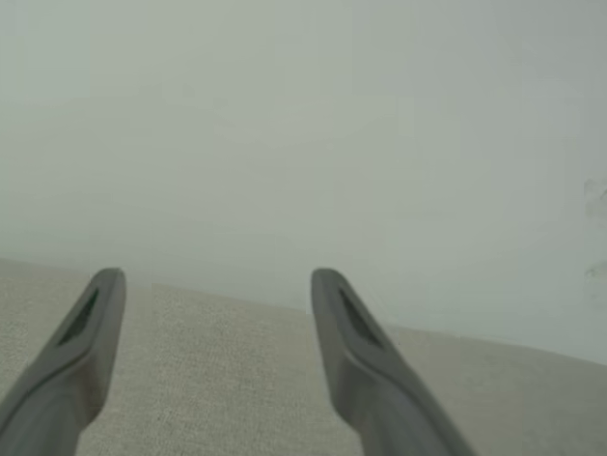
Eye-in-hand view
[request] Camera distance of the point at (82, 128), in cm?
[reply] 57.3 centimeters
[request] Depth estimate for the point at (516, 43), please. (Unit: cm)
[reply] 54.4 centimeters
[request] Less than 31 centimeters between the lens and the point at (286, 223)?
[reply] nope
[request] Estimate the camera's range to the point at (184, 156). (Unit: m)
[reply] 0.584 meters
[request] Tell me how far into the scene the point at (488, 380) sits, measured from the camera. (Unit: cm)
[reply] 39.9 centimeters
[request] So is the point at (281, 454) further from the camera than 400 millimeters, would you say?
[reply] nope
